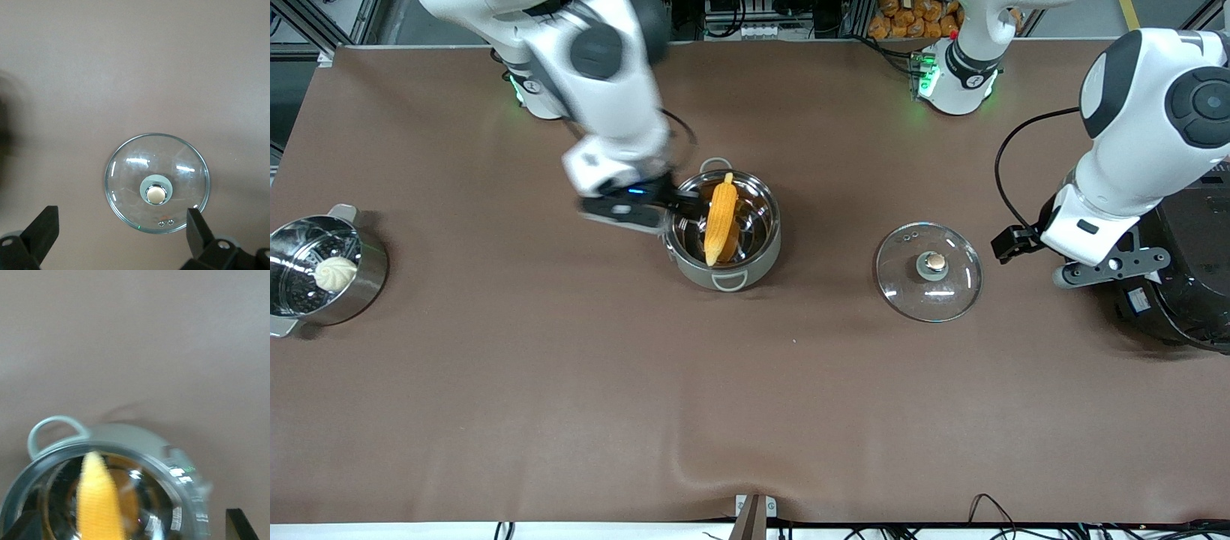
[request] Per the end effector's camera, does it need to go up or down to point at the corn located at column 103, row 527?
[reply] Down.
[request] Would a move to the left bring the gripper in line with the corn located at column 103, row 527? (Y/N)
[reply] Y.
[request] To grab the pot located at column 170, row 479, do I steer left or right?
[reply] Right.
